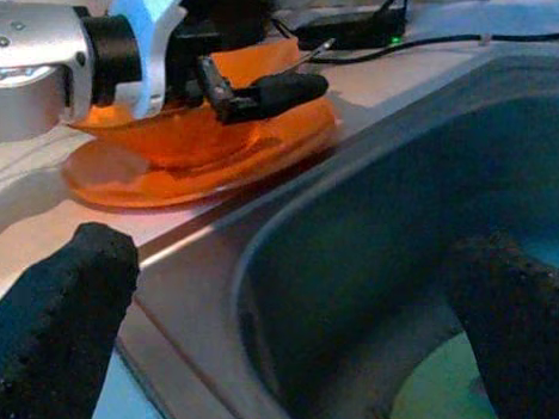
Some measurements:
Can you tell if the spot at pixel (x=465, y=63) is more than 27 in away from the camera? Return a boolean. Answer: False
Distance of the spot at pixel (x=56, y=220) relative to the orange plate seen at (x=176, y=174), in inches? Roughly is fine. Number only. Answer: 4
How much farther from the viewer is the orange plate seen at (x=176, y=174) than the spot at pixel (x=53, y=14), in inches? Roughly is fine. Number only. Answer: 5
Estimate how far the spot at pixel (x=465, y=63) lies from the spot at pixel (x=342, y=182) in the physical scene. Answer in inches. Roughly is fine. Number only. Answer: 9
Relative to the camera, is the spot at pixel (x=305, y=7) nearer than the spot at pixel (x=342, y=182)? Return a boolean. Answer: False
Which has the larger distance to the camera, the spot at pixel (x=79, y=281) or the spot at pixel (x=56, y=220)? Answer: spot at pixel (x=56, y=220)
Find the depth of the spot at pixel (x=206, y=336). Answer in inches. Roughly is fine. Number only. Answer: 9
